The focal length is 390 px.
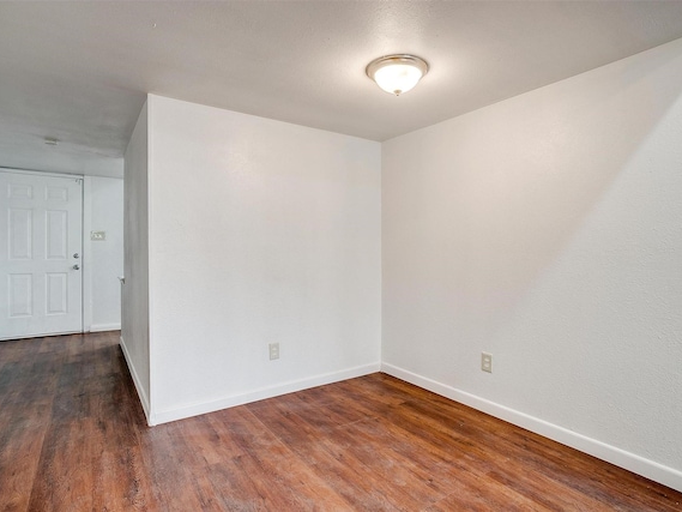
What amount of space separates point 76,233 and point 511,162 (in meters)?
5.35

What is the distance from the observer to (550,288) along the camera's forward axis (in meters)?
2.39

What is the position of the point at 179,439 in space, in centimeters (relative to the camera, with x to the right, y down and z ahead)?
(-97, 110, 234)

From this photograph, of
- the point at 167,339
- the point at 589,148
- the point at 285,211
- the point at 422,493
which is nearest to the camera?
the point at 422,493

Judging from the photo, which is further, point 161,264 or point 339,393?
point 339,393

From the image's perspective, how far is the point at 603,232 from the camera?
7.03 ft

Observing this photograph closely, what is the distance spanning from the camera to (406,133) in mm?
3370

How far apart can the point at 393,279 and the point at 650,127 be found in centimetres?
209

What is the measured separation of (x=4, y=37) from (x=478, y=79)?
243cm

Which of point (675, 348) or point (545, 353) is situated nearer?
point (675, 348)

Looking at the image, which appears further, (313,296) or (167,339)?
(313,296)

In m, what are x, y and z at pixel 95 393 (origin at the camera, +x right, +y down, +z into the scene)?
(-1.95, 1.09, 3.08)

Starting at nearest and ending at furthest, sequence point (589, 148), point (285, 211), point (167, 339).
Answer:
point (589, 148)
point (167, 339)
point (285, 211)

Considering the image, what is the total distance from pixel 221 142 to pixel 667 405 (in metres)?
3.02

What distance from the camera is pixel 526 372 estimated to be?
8.22ft

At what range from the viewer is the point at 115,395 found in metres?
3.06

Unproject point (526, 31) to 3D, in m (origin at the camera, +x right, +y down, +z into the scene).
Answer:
(0.85, -1.03, 1.79)

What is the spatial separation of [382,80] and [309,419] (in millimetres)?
2166

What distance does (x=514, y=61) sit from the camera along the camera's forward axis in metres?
2.08

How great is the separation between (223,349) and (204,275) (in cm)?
56

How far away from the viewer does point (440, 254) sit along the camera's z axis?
3076 millimetres

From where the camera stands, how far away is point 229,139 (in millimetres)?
2824

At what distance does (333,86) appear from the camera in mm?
2400
